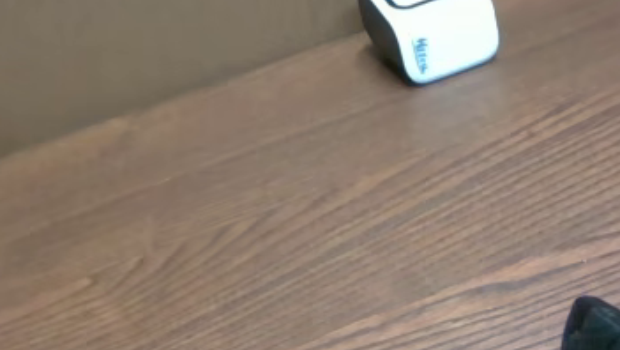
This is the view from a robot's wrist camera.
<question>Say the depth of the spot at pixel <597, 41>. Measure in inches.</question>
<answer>The spot at pixel <597, 41> sits about 19.7 inches away.</answer>
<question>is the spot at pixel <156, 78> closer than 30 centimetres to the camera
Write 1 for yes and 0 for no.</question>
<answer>0</answer>
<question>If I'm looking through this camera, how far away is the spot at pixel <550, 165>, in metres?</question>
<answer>0.386 metres from the camera.</answer>
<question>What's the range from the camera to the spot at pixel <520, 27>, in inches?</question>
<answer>Estimated at 22.0 inches.</answer>
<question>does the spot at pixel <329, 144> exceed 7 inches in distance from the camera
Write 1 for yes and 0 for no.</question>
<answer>1</answer>
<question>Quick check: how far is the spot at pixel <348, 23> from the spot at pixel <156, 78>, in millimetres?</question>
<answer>Close to 224 millimetres.</answer>
